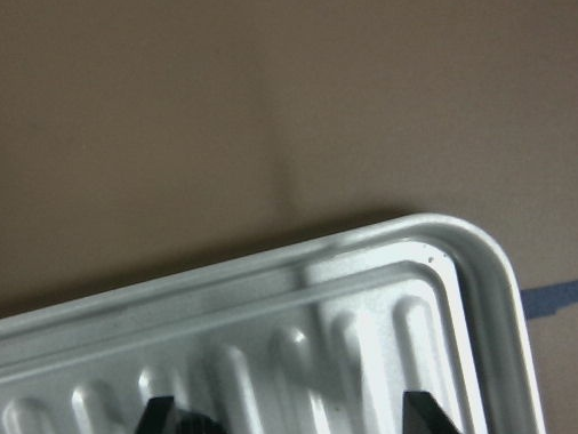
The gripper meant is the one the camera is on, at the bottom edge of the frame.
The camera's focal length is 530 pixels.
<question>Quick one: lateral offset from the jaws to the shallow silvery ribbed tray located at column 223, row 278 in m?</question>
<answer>0.019 m left</answer>
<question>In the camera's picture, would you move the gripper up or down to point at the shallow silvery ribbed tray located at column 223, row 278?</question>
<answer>up</answer>
